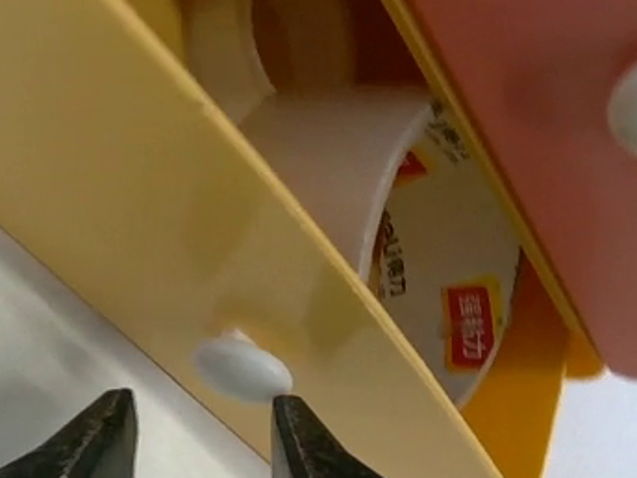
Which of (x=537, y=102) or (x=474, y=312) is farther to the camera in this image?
(x=474, y=312)

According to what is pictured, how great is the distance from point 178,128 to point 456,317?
4.78 inches

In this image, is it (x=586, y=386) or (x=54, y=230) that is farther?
(x=586, y=386)

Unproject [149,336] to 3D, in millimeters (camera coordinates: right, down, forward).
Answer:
(-39, 22, 163)

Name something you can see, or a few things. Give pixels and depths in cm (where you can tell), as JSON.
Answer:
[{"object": "pale tape roll", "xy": [341, 154], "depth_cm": 15.6}, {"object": "smaller ring", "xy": [287, 17]}, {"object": "yellow bottom drawer", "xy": [19, 117], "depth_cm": 11.7}, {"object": "orange drawer", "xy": [519, 63], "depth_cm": 13.9}]

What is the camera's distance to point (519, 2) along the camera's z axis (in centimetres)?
13.1

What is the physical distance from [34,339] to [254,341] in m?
0.049

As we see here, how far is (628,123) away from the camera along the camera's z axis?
132 mm

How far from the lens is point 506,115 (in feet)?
0.486

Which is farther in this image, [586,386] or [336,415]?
[586,386]

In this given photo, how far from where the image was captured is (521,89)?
0.143 metres

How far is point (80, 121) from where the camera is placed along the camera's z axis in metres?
0.113

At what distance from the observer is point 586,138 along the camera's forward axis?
0.146m

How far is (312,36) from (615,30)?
10.1 centimetres

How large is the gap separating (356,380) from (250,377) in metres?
0.022

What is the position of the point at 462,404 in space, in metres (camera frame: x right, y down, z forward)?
(0.039, 0.046, 0.203)

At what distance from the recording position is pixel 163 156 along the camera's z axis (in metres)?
0.114

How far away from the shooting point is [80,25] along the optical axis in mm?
99
